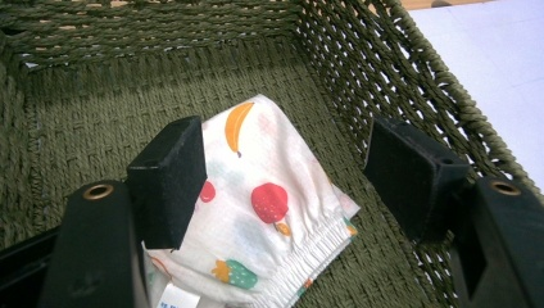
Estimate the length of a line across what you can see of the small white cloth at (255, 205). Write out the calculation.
Real size ≈ 12.9 cm
Edge pixels: (181, 286), (309, 147)
Size in the image = sqrt((309 - 181)^2 + (286 - 147)^2) = 189 px
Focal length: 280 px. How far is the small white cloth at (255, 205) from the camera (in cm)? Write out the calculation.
Depth = focal length * real size / size in the image = 280 * 12.9 / 189 = 19.1 cm
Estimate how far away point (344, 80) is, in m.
0.246
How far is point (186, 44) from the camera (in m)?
0.264
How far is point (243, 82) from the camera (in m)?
0.269
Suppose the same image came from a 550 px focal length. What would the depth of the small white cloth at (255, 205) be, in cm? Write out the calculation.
Depth = focal length * real size / size in the image = 550 * 12.9 / 189 = 37.5 cm
